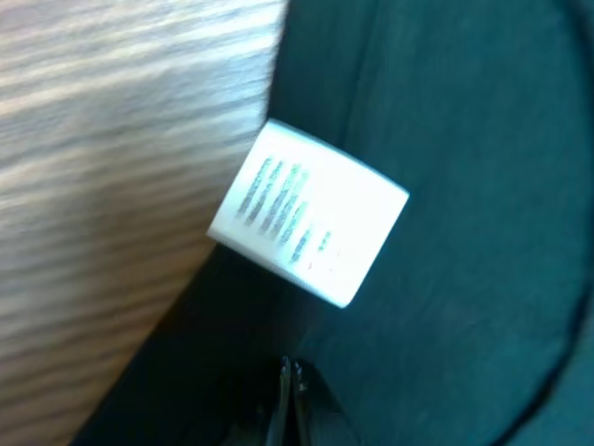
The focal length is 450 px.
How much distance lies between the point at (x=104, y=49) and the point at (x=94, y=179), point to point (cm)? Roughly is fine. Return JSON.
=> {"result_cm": 3}
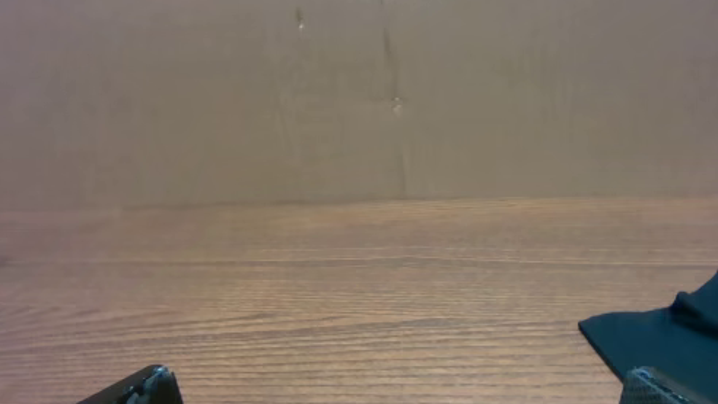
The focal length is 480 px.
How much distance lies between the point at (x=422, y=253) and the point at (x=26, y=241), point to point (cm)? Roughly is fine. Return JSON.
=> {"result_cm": 56}
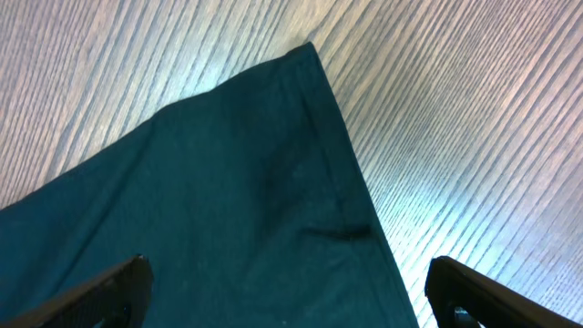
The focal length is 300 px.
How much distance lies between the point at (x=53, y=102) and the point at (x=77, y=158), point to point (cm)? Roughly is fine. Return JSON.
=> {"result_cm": 5}
